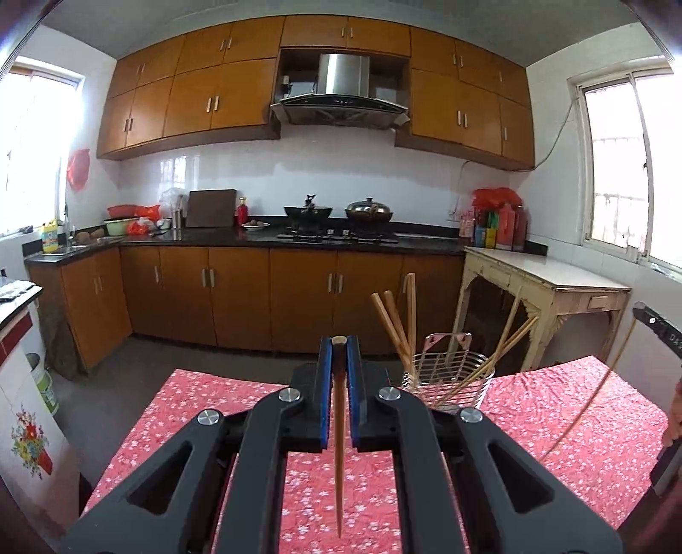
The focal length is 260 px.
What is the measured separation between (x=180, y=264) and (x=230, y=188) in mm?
748

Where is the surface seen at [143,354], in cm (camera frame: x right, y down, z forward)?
(-130.0, 51.1, 131.7)

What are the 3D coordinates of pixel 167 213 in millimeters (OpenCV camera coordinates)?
(-1382, -510, 1727)

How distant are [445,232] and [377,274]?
88.8 cm

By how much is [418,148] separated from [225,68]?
5.021 feet

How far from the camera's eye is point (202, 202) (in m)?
1.755

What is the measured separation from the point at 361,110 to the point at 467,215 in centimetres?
115.4

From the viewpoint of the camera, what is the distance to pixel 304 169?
5.943 ft

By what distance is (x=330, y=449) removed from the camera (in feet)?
1.100

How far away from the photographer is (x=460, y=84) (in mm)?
1343

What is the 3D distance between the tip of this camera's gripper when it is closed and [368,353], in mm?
1576

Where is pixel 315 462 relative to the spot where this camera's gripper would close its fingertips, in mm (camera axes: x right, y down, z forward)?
(-36, 233, 181)

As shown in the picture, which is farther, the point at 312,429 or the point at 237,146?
the point at 237,146

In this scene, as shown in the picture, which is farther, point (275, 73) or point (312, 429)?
point (275, 73)

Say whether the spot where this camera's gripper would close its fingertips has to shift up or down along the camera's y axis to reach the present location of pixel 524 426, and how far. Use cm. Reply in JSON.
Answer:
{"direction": "down", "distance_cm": 24.9}

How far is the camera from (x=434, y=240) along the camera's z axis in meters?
1.785

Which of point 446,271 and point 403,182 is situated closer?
point 446,271

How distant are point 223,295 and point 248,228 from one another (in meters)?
0.543

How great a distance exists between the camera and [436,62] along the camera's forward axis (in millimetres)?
1292

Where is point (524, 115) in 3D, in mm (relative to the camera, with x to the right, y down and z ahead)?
(1472, -1293, 1409)

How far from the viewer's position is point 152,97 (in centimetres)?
121.4

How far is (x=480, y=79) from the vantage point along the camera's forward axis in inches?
52.24

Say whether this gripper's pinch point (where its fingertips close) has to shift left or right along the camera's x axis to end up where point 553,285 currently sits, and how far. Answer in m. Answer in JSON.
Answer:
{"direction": "right", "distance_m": 0.753}

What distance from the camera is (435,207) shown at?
1.942 meters

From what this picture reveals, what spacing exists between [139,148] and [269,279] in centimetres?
153.2
